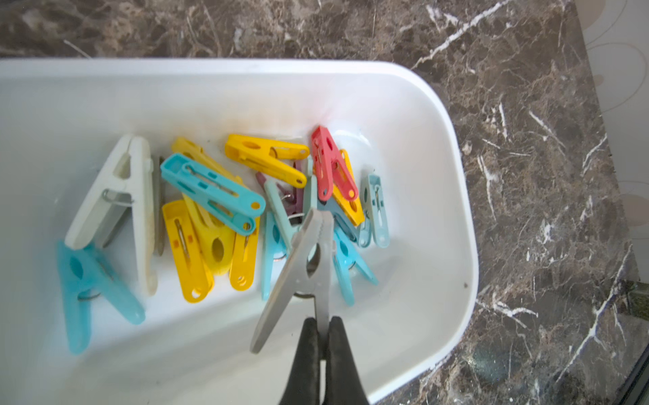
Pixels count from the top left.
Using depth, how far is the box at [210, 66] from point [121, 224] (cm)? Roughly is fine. 10 centimetres.
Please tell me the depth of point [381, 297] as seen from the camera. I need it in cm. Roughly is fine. 18 centimetres.
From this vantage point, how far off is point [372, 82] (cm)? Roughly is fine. 13 centimetres.
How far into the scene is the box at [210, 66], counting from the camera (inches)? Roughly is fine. 4 inches.
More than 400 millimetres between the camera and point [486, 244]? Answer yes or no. No.
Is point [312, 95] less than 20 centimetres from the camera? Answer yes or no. Yes.
